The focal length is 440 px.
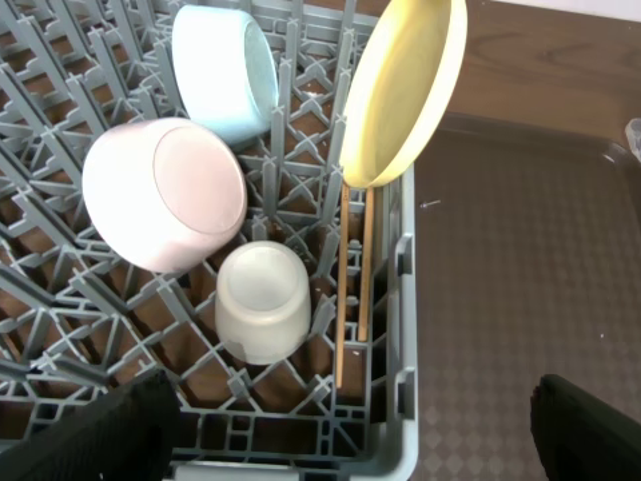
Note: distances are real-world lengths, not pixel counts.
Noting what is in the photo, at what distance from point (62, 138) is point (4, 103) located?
0.153 m

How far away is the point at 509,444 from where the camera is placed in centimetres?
35.0

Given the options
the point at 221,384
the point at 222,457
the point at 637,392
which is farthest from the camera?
the point at 637,392

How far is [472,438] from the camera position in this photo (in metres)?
0.350

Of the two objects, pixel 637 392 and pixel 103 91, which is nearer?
pixel 637 392

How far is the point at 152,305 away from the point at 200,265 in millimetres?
50

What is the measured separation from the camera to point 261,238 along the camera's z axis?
0.352 meters

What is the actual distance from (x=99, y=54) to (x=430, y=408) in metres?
0.422

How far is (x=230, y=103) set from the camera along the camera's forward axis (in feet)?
1.136

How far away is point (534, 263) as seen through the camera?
0.425m

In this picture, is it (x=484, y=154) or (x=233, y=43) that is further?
(x=484, y=154)

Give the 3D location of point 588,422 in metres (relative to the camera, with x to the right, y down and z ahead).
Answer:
(0.046, 0.031, 0.070)

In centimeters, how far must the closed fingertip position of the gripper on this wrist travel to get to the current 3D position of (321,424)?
26.0

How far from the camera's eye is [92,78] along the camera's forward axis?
0.449 metres

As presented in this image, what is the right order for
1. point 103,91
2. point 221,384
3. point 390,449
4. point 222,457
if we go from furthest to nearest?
point 103,91 → point 221,384 → point 222,457 → point 390,449

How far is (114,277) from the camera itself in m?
0.375

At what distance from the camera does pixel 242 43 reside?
34.1cm

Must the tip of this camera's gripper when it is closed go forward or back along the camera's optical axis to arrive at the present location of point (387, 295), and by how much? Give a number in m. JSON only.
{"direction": "forward", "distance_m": 0.239}

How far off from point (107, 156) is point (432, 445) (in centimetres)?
32.4

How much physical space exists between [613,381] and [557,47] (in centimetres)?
45.5

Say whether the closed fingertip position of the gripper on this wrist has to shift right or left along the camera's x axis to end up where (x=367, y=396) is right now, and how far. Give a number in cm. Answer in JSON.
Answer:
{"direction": "right", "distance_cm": 3.2}

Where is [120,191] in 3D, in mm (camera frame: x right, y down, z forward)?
(-128, -31, 289)

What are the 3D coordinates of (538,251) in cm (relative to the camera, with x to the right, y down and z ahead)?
(22.6, 1.2, 43.2)

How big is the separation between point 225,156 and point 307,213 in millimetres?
102

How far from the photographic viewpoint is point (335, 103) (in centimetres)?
42.6

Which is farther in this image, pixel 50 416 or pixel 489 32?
pixel 489 32

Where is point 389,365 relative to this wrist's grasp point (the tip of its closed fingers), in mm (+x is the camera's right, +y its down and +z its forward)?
(42, 54, 209)
